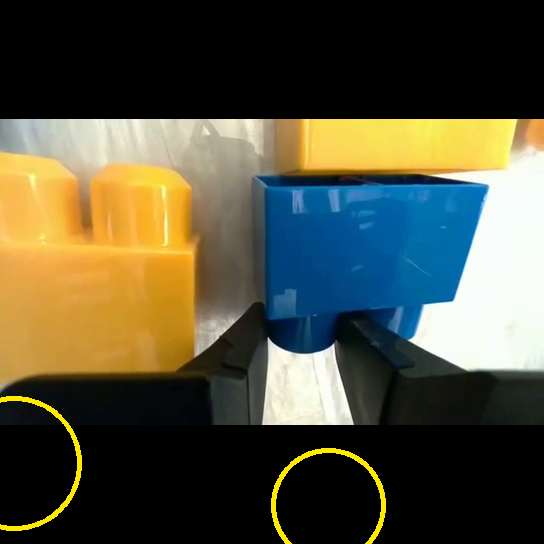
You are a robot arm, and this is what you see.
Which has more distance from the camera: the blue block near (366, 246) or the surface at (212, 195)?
The surface at (212, 195), by depth.
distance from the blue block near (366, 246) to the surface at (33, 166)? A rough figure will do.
That's roughly 89mm.
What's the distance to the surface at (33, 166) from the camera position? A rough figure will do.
69mm from the camera.
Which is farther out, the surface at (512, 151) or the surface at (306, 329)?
The surface at (512, 151), I'd say.
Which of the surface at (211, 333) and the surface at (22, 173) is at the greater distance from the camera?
The surface at (211, 333), it's more distant.
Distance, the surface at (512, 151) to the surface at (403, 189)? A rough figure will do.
About 83mm apart.
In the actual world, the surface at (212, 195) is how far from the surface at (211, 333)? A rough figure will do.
My estimate is 56mm.
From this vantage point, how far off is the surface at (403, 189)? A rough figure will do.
Depth: 72mm.
